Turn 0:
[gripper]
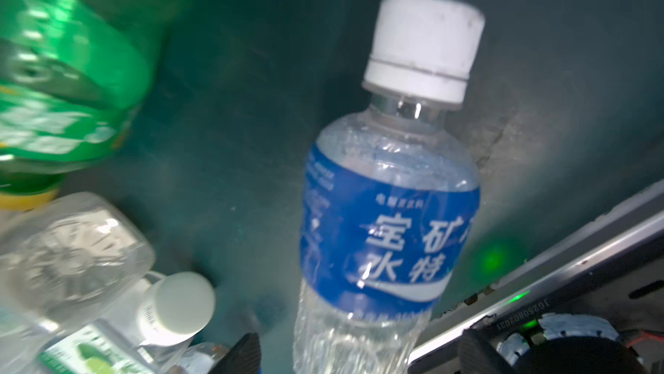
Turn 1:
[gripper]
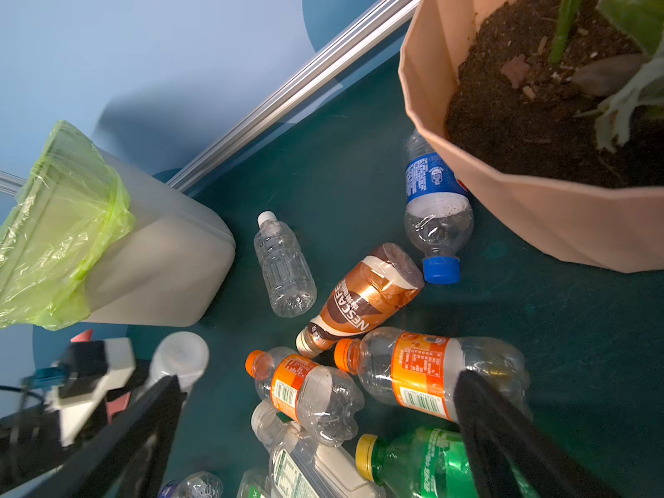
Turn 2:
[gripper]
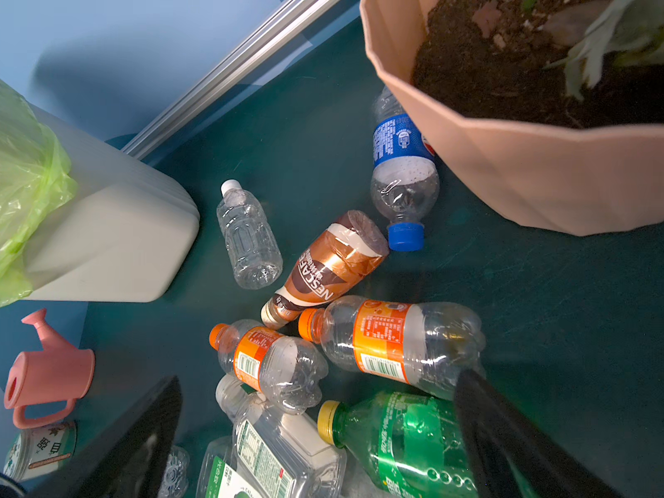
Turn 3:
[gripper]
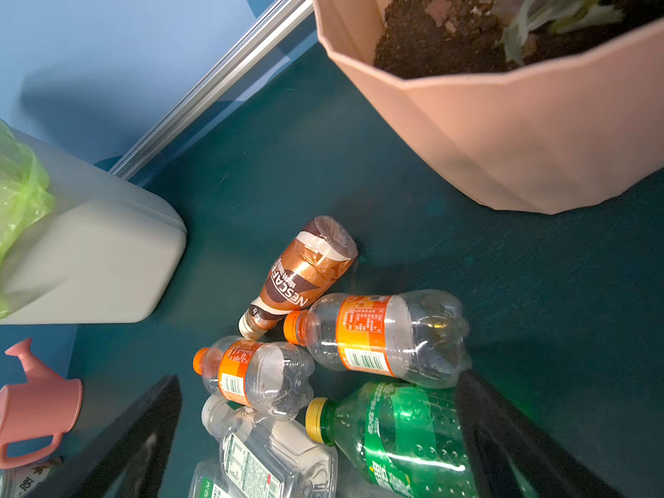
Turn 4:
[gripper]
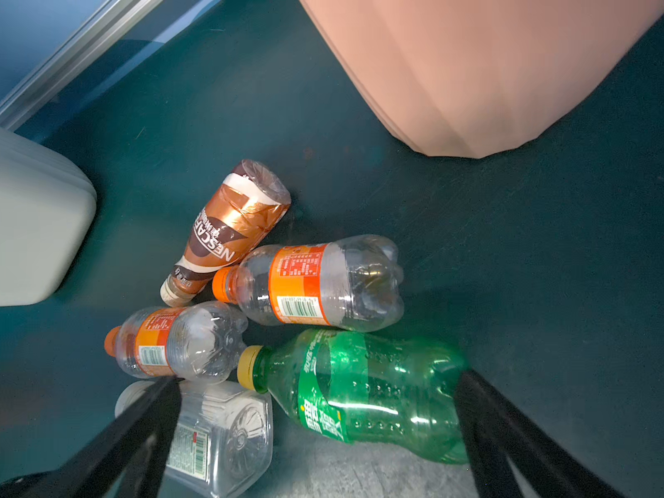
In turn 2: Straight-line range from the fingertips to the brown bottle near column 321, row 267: seventeen centimetres.
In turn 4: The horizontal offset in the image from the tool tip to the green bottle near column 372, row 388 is four centimetres to the right.
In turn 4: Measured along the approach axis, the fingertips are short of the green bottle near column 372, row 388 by four centimetres.
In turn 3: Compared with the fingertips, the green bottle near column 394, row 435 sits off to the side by six centimetres to the right.
